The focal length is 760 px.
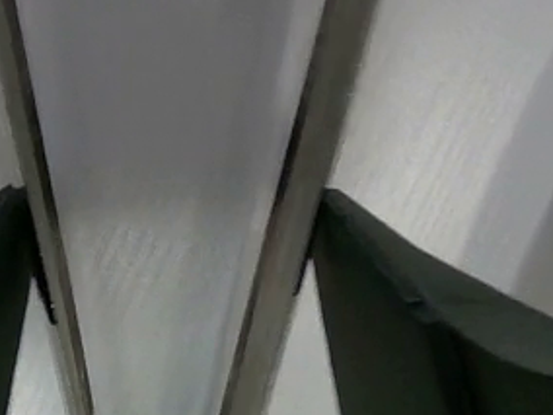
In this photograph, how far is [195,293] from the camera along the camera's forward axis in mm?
159

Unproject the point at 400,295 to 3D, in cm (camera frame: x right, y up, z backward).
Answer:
(1.5, -1.1, -9.8)

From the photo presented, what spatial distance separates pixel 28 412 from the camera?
0.170m

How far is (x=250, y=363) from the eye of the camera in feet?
0.555

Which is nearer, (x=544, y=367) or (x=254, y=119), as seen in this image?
(x=544, y=367)

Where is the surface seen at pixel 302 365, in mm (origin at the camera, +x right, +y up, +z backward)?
(5, -35, -181)

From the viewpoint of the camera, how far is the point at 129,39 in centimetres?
13.2

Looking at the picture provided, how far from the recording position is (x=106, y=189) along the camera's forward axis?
0.475 ft

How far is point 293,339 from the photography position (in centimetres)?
17.5

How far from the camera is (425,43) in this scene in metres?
0.150

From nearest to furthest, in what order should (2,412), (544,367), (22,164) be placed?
(544,367) → (2,412) → (22,164)

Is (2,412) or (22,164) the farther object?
(22,164)

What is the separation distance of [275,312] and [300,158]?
35 millimetres

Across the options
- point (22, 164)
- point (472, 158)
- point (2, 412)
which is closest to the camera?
point (2, 412)

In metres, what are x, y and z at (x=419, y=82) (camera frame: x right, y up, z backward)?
(0.028, 0.025, -0.154)

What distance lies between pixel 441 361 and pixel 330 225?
5.5 centimetres

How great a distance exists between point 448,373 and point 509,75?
0.093 metres

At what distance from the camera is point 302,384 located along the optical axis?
0.183m

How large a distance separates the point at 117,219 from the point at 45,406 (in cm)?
5.1

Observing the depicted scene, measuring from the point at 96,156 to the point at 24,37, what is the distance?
0.026 m

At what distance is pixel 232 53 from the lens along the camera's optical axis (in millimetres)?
136

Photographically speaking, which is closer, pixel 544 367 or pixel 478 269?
pixel 544 367

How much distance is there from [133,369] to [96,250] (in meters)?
0.030
